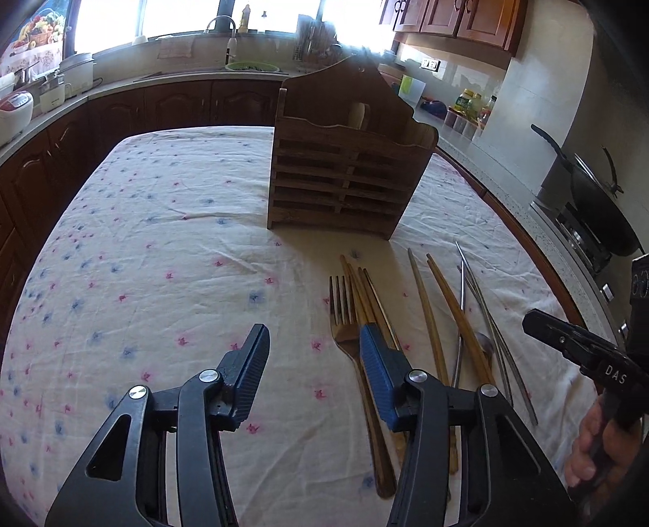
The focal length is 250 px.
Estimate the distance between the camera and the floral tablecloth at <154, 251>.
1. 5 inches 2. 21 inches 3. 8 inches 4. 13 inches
3.

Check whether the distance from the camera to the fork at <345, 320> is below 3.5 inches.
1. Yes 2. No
2.

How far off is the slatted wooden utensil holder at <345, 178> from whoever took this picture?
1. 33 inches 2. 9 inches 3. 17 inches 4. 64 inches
2.

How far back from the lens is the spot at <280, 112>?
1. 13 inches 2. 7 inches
2.

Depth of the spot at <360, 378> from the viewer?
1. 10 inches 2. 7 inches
2.

